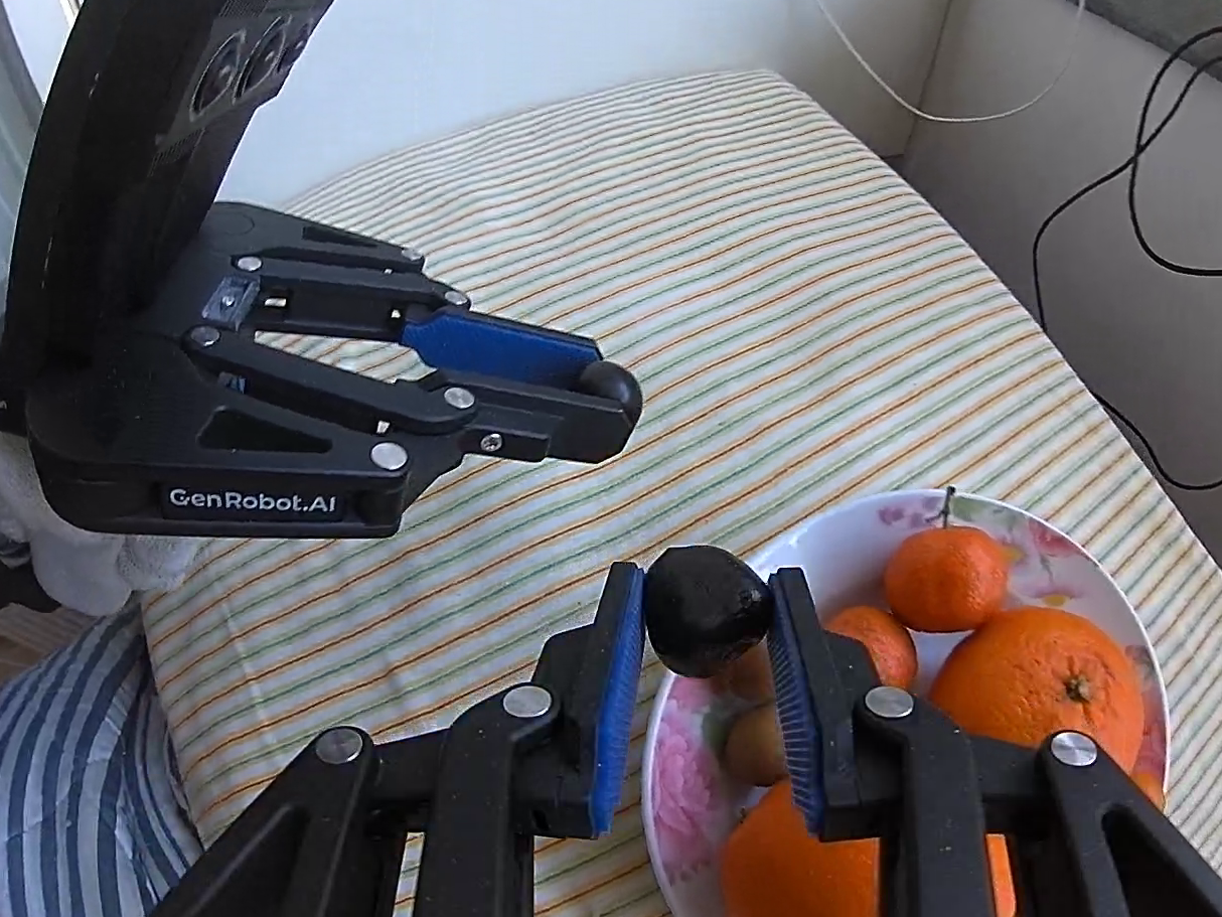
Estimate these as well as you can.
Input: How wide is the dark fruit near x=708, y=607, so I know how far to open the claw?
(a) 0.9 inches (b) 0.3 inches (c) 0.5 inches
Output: (a) 0.9 inches
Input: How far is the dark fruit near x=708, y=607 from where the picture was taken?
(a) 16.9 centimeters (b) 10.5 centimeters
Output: (b) 10.5 centimeters
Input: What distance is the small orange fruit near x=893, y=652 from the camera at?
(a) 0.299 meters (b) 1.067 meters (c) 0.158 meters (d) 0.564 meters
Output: (c) 0.158 meters
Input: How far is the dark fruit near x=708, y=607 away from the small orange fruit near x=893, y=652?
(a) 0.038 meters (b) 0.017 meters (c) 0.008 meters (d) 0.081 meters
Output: (d) 0.081 meters
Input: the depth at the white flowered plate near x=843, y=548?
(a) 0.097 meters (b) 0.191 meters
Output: (b) 0.191 meters
